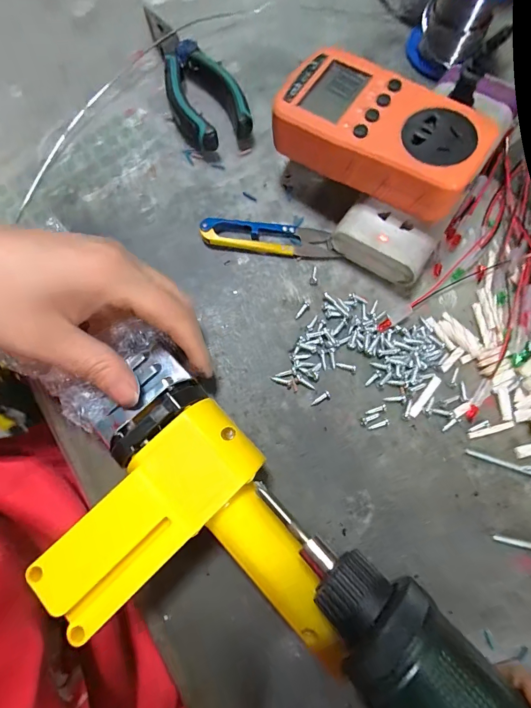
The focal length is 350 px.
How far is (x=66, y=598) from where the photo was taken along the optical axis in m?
0.161

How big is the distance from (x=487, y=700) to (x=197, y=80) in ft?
1.295

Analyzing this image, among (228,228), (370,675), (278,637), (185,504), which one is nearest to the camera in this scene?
(370,675)

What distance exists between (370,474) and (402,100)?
0.757 feet

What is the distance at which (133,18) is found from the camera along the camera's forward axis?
31.1 cm

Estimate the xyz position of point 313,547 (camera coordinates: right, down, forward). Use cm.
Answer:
(2.1, 8.5, 15.5)

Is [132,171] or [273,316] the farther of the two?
[132,171]

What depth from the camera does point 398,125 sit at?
0.688 ft

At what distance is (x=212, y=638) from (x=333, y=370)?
6.76 inches

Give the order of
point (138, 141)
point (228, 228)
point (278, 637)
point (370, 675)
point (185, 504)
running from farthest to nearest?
point (138, 141) → point (228, 228) → point (278, 637) → point (185, 504) → point (370, 675)

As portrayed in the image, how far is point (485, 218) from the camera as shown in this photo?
26.3 centimetres

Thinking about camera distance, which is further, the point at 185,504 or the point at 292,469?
the point at 292,469

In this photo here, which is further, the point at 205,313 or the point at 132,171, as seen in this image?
the point at 132,171

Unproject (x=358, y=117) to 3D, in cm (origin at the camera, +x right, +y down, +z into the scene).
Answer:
(5.6, -14.2, 21.3)

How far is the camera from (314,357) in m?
0.238

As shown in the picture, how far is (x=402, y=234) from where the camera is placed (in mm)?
232

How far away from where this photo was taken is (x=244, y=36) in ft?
1.005

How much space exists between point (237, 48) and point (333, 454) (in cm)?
34.3

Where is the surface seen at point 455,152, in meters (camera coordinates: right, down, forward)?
(0.109, -0.115, 0.202)

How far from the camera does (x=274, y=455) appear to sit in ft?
0.738

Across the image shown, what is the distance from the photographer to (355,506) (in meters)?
0.217

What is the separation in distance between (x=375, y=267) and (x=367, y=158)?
0.068 meters
